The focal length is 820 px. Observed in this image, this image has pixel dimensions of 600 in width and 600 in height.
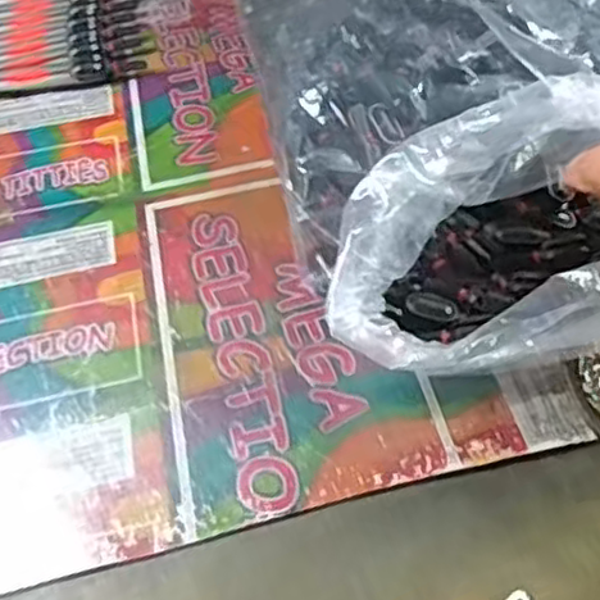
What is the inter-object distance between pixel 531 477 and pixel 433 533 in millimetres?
45

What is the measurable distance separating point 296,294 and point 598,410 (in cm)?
14.3

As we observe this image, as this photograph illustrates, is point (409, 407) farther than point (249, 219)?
No

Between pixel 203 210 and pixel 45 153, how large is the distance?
102 millimetres

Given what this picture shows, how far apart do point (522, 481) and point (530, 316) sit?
6.5cm

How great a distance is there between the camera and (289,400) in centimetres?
35.2

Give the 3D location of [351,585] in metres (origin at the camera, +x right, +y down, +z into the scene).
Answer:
(0.019, 0.102, 0.306)

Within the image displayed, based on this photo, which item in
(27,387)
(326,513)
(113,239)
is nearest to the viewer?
(326,513)

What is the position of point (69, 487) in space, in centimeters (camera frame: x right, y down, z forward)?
(-9.0, 7.3, 33.9)

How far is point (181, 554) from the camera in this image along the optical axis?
0.32 m

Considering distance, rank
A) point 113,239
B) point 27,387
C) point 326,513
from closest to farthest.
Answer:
point 326,513
point 27,387
point 113,239

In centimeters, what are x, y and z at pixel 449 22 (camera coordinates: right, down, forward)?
(7.5, -13.9, 39.9)

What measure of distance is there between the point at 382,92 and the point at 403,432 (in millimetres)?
160

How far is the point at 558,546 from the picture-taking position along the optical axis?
1.008 feet

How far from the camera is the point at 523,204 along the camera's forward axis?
0.39 metres

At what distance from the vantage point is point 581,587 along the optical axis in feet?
0.98

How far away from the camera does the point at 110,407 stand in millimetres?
358

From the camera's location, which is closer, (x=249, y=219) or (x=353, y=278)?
(x=353, y=278)

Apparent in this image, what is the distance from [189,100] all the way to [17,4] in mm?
156

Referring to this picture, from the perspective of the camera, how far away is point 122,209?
427 millimetres

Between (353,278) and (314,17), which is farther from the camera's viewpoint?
(314,17)

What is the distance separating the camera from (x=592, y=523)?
1.019ft

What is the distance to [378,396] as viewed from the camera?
350 mm
